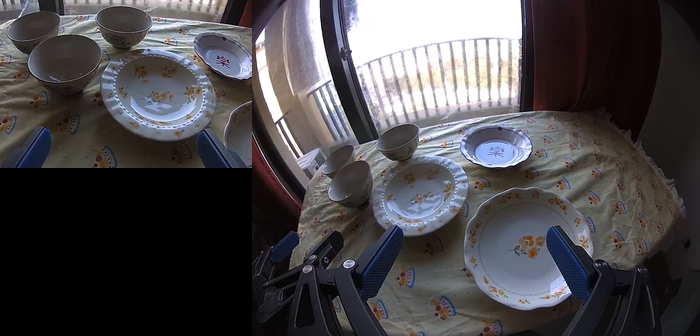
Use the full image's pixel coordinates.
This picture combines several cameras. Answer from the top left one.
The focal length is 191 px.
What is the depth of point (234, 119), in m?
0.284
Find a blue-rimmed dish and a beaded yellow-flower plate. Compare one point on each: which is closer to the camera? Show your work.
Blue-rimmed dish: at (225, 55), depth: about 44.6 cm
Beaded yellow-flower plate: at (157, 94), depth: about 34.6 cm
Comparison: 34.6 < 44.6
Closer to the camera: beaded yellow-flower plate
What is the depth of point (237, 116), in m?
0.289
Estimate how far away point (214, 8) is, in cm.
74.4
